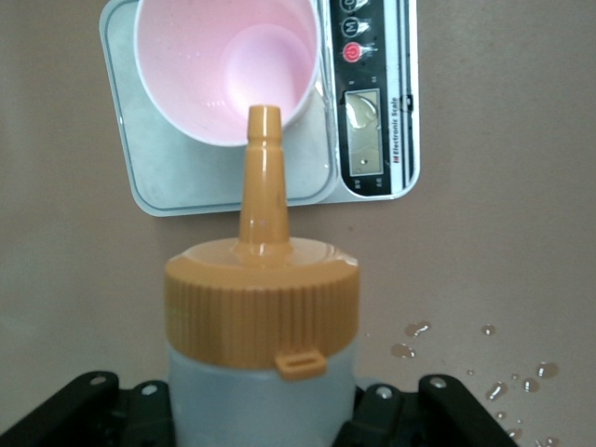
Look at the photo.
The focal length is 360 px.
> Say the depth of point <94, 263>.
About 31.8 centimetres
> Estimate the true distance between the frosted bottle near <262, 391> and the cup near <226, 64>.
About 18.6 centimetres
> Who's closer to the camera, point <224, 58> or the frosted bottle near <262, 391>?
The frosted bottle near <262, 391>
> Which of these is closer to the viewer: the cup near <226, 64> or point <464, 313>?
The cup near <226, 64>
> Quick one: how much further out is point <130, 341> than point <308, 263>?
About 7.0 centimetres
